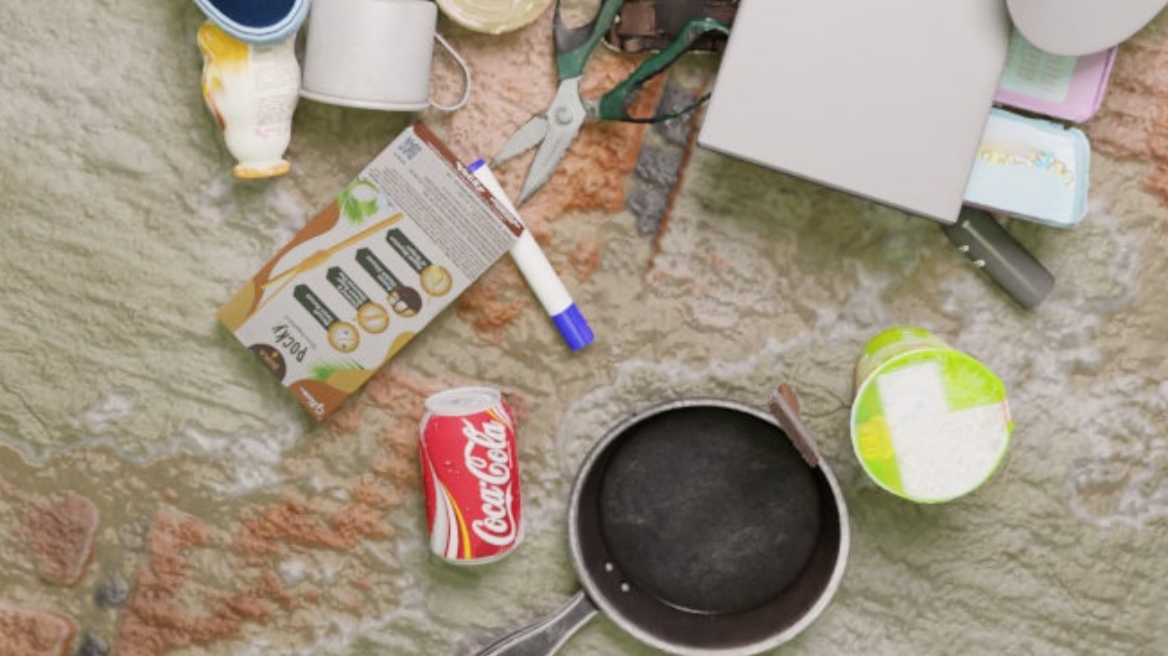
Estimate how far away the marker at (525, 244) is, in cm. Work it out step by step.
Edge pixels: (468, 163), (585, 347)
True size across the view ≈ 14.6 cm
Size in pixels = sqrt((585 - 468)^2 + (347 - 163)^2) = 218 px
Focal length ≈ 1650 px
Depth = focal length * true size / size in pixels = 1650 * 14.6 / 218 = 110.5 cm
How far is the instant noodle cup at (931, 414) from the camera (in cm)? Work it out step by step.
Edge pixels: (918, 327), (918, 503)
True size across the view ≈ 11.4 cm
Size in pixels = 503 - 327 = 176 px
Depth = focal length * true size / size in pixels = 1650 * 11.4 / 176 = 106.9 cm
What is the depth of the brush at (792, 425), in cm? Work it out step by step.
Edge pixels: (778, 384), (813, 467)
True size across the view ≈ 5.7 cm
Size in pixels = sqrt((813 - 778)^2 + (467 - 384)^2) = 90 px
Depth = focal length * true size / size in pixels = 1650 * 5.7 / 90 = 104.5 cm
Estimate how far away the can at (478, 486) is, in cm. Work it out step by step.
Edge pixels: (462, 387), (480, 564)
True size across the view ≈ 11.8 cm
Size in pixels = sqrt((480 - 462)^2 + (564 - 387)^2) = 178 px
Depth = focal length * true size / size in pixels = 1650 * 11.8 / 178 = 109.4 cm
